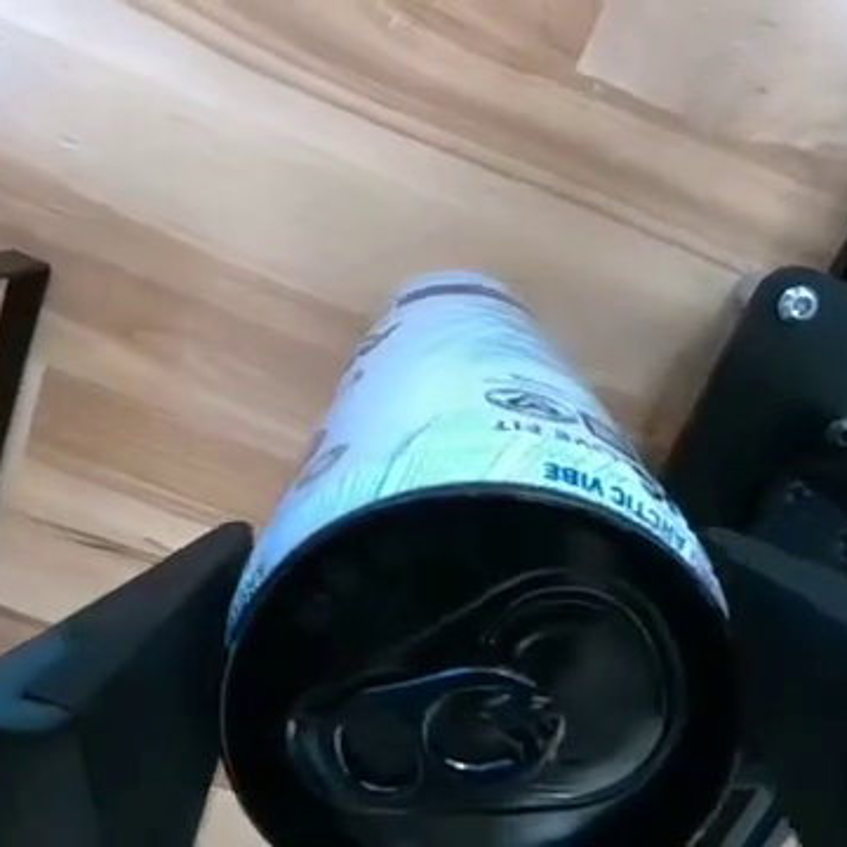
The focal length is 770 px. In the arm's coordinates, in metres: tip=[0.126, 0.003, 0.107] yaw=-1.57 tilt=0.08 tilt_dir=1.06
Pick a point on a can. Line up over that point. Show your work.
Can: at (483, 697)
Going straight down, the gripper lands at: (495, 552)
Offset right in the image ≈ -0.002 m
Offset up in the image ≈ -0.004 m
Image right, in the arm's axes = (cos(yaw), sin(yaw)) = (cos(-1.57), sin(-1.57)) = (0.001, -1.000)
Image up, in the arm's axes = (-sin(yaw), cos(yaw)) = (1.000, 0.001)
Move = offset right × image right + offset up × image up = -0.002 × (0.001, -1.000) + (-0.004) × (1.000, 0.001) = (-0.004, 0.002) m
New position = tip + move = (0.126, 0.003) + (-0.004, 0.002) = (0.122, 0.005) m
Length of the move = √((-0.004)² + 0.002²) = 0.004 m
Lined up before the move (within 0.02 m)? 0.004 < 0.02, so yes
